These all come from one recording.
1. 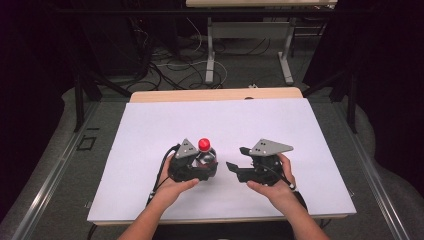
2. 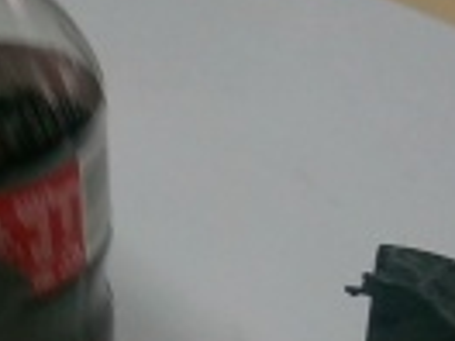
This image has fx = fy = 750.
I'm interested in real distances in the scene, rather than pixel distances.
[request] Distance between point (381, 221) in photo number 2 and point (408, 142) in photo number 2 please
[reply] 2.5 inches
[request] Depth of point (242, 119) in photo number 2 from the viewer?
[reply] 16.1 inches
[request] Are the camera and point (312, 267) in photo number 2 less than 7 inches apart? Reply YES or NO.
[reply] NO
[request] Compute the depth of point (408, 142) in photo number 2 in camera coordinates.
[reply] 15.8 inches
